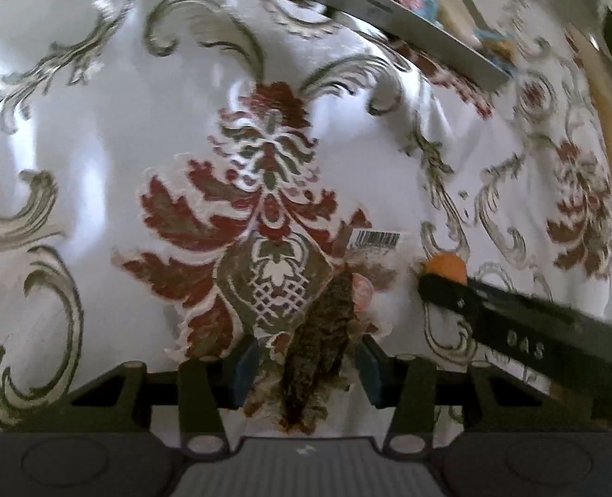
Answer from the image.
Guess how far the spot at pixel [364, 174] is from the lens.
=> About 24.2 cm.
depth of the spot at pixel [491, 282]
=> About 25.9 cm.
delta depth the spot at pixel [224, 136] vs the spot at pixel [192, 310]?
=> About 3.2 cm.
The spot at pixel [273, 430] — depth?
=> About 13.9 cm.
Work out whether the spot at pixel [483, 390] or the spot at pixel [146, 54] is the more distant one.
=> The spot at pixel [146, 54].
